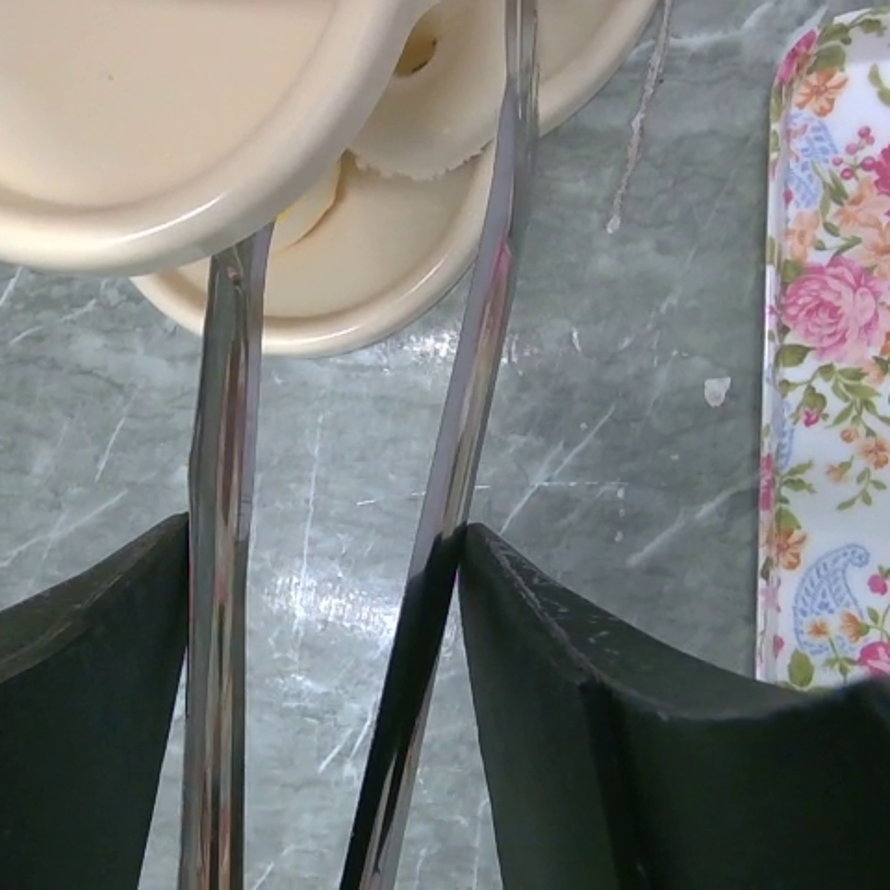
For alignment with the floral tray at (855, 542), the direction of travel is right.
Projected onto the approach axis, the distance from the fingertips to the floral tray comes to 51 mm.
